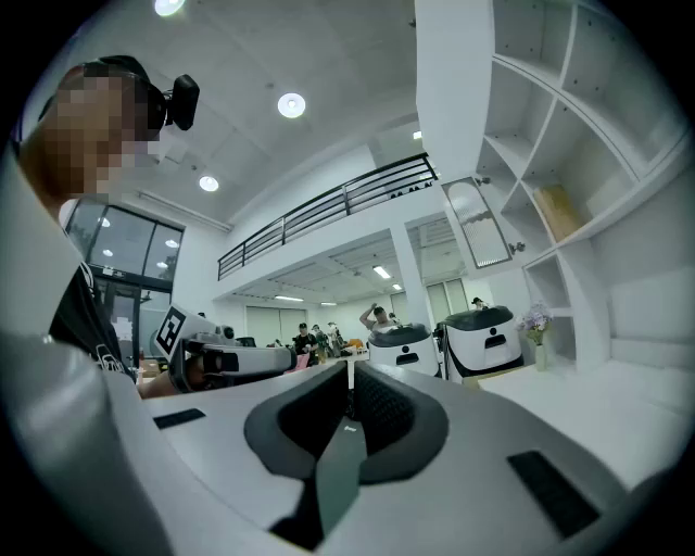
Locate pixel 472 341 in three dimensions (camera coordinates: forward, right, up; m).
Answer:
(1.005, 0.911, -0.450)

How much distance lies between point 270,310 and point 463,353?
6.811m

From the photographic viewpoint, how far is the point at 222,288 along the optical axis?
439.2 centimetres

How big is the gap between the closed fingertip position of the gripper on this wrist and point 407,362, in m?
1.286

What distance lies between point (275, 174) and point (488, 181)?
510.5 cm

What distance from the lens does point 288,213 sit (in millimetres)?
3564

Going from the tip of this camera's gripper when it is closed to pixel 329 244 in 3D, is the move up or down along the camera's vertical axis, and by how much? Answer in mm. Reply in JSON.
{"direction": "up", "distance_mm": 661}

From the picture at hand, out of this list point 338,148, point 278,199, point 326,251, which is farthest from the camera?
point 278,199

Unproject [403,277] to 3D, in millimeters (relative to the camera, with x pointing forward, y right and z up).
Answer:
(2123, 718, 43)

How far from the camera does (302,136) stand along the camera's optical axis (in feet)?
10.468

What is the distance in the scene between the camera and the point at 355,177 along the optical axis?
3.187 metres

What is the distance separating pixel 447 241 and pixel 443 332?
2605mm

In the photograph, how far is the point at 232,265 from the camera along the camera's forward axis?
4.456 m

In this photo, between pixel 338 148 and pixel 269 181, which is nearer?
pixel 338 148

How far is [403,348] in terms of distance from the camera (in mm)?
1189

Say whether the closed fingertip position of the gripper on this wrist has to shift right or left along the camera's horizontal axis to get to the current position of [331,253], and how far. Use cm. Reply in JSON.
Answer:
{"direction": "left", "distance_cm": 31.2}

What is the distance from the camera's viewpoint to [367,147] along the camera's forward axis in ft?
10.628

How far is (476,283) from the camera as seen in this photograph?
20.294ft

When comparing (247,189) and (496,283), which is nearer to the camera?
(496,283)

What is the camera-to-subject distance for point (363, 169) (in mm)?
3150

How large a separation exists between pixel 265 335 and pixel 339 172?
6188 mm

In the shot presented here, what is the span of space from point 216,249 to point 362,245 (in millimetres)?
5261

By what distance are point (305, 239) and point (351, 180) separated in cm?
147.3

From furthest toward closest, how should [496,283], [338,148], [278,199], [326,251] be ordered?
1. [278,199]
2. [338,148]
3. [326,251]
4. [496,283]

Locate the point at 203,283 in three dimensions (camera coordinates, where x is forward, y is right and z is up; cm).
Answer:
(432.0, -475.7, -10.6)

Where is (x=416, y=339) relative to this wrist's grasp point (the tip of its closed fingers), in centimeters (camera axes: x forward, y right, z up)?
(108.9, 53.2, -40.8)

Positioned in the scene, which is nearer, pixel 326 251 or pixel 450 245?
pixel 326 251
